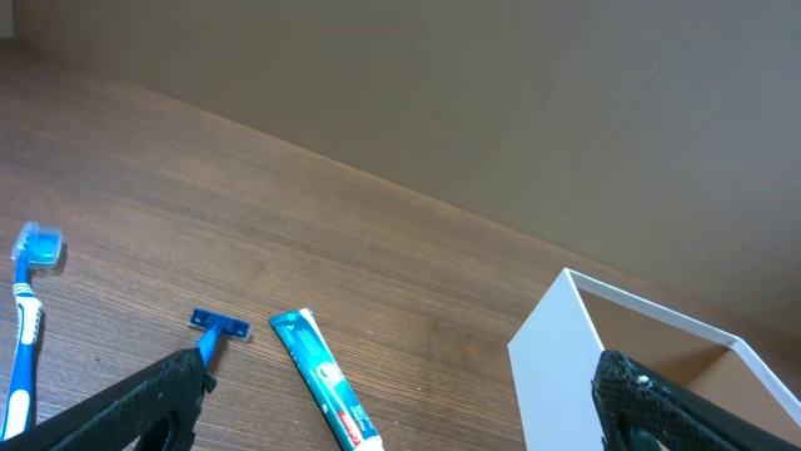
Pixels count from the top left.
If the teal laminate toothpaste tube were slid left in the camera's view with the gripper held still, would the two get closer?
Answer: no
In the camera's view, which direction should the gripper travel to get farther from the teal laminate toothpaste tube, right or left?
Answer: right
